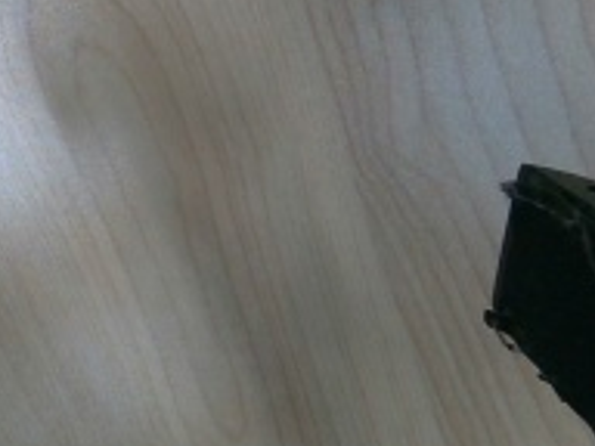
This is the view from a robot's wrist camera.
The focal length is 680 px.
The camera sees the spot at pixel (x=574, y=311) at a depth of 93 millimeters.
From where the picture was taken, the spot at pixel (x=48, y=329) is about 153 millimeters away.
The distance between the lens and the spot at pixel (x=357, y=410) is 180 millimeters.
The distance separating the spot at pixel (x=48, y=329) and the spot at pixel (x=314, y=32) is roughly 91 millimeters.
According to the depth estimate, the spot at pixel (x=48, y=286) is 149 millimeters from the camera.
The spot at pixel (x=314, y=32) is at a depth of 143 millimeters.
